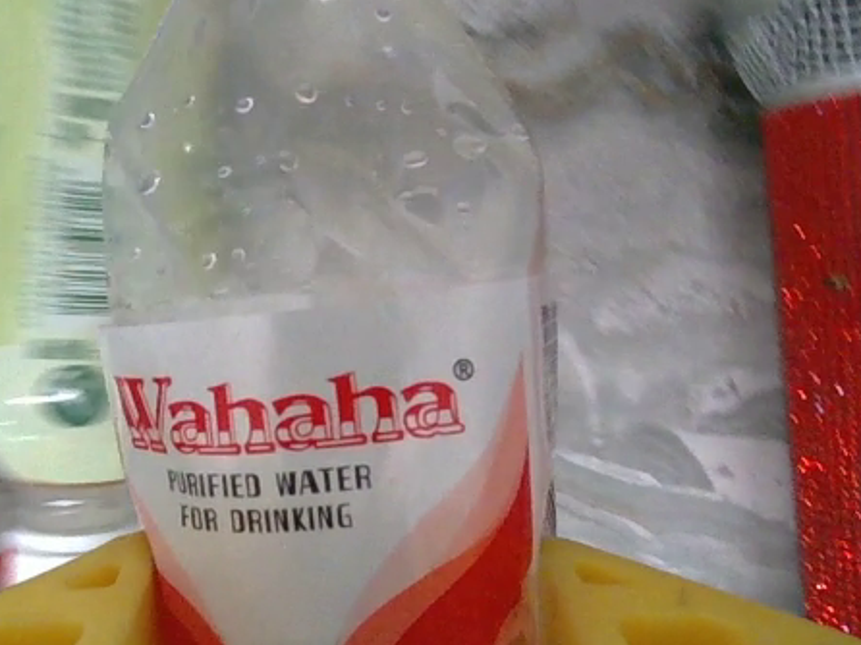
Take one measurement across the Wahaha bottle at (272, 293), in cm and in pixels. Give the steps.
True size ≈ 4.6 cm
Edge pixels: (112, 293), (545, 293)
Size in pixels = 545 − 112 = 433 px
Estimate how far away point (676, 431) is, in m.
0.192
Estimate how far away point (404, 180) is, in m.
0.073
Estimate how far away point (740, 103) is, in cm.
19.2
